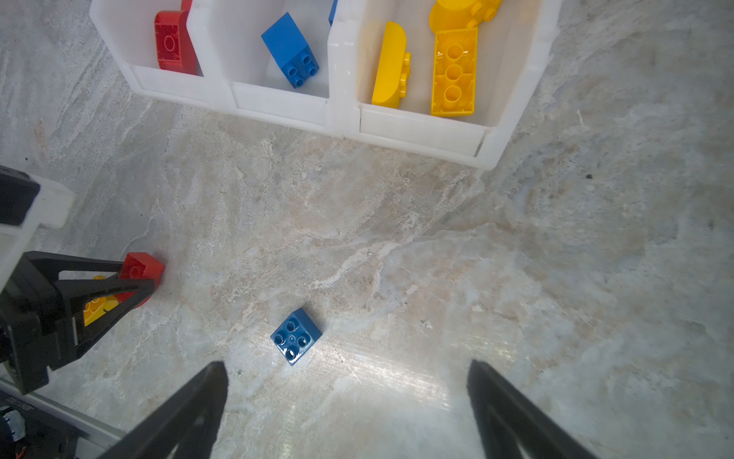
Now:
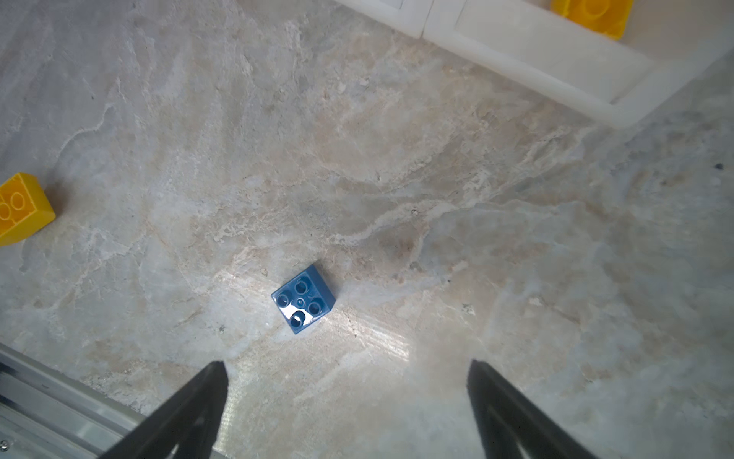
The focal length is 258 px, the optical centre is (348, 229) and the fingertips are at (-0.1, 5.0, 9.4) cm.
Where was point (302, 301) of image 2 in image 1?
[293, 338]
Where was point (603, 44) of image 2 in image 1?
[452, 124]
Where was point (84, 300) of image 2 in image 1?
[138, 365]
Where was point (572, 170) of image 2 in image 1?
[479, 200]
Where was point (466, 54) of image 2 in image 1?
[374, 142]
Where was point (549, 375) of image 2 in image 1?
[505, 371]
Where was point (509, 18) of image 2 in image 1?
[390, 120]
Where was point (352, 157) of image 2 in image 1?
[318, 221]
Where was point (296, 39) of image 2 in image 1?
[269, 150]
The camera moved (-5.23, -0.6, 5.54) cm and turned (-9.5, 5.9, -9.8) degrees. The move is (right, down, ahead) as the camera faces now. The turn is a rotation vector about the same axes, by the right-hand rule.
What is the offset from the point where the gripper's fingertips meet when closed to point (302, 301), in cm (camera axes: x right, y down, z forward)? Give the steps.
Match in image 1: (293, 338)
Lens distortion: small
Without the rotation = (293, 338) rotated by (9.5, -5.9, 9.8) degrees = (254, 280)
Disparity in x = 254 - 302 = -48 px
Pixels from centre = 254 - 348 = -94 px
Depth = (focal length * move right - pixels from centre * move ahead) / disparity = (258 * (-5.23) - (-94) * 5.54) / (-48) = (-1349.34 - (-520.76)) / (-48) = -828.58 / (-48) = 17.3 cm
Right of the camera ≈ -3.0 cm
Down from the camera ≈ 4.5 cm
From the fingertips = (right, down, depth) - fingertips = (-3.0, 4.5, 17.3) - (-0.1, 5.0, 9.4) = (-2.9, -0.5, 7.9) cm
Between the fingers? no
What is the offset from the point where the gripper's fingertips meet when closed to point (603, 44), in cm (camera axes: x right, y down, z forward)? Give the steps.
Match in image 1: (452, 124)
Lens distortion: small
Without the rotation = (452, 124) rotated by (9.5, -5.9, 9.8) degrees = (450, 94)
Disparity in x = 450 - 603 = -153 px
Pixels from centre = 450 - 348 = 102 px
Depth = (focal length * move right - pixels from centre * move ahead) / disparity = (258 * (-5.23) - 102 * 5.54) / (-153) = (-1349.34 - 565.08) / (-153) = -1914.42 / (-153) = 12.5 cm
Right of the camera ≈ 12.4 cm
Down from the camera ≈ -8.4 cm
From the fingertips = (right, down, depth) - fingertips = (12.4, -8.4, 12.5) - (-0.1, 5.0, 9.4) = (12.5, -13.4, 3.1) cm
Between the fingers? no
